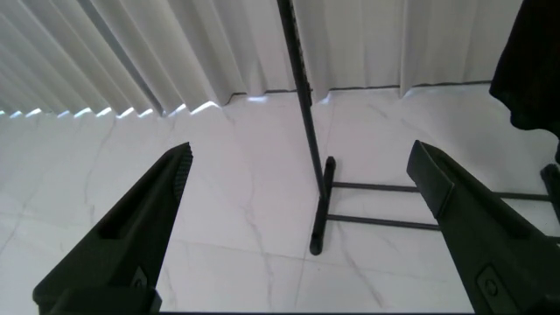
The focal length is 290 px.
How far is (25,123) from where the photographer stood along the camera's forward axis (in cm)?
204.4

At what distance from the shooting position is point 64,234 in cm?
126.6

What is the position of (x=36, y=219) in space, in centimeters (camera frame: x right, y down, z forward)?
(-118.7, 29.2, 137.8)

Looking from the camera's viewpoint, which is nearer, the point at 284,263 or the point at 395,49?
the point at 284,263

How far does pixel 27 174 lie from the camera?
1.632m

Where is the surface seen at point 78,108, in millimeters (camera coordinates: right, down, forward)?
(-1380, -354, 1940)

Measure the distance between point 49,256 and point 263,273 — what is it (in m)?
0.968

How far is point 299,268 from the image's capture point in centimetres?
93.1

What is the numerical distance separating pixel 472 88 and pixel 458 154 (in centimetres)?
40.9

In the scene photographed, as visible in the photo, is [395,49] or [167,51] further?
[167,51]

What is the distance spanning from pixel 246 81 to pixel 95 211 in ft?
3.199

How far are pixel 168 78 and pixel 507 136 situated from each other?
1.608m

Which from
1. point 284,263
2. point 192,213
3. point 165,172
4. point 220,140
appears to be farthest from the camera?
point 220,140

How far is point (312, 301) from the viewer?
2.812 feet

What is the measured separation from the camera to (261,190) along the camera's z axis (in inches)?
46.21

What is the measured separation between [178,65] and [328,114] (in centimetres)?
83.2

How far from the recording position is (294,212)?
3.512 feet

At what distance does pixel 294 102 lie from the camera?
1483 millimetres

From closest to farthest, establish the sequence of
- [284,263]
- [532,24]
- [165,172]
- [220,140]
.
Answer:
[165,172]
[532,24]
[284,263]
[220,140]

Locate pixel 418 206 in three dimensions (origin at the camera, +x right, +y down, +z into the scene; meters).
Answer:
(0.478, 0.163, 0.971)

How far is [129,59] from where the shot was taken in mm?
1480

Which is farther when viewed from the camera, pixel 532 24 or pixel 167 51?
pixel 167 51

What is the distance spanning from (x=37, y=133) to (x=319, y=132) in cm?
193.9
